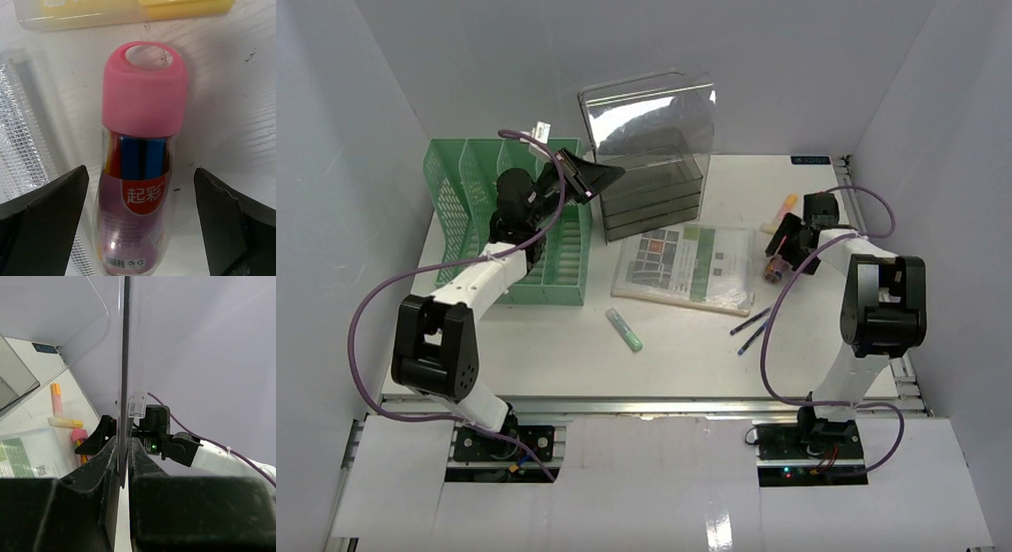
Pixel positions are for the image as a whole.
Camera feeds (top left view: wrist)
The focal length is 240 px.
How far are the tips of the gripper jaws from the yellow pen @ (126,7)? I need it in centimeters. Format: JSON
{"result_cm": 9}
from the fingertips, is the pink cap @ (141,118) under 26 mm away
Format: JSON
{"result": false}
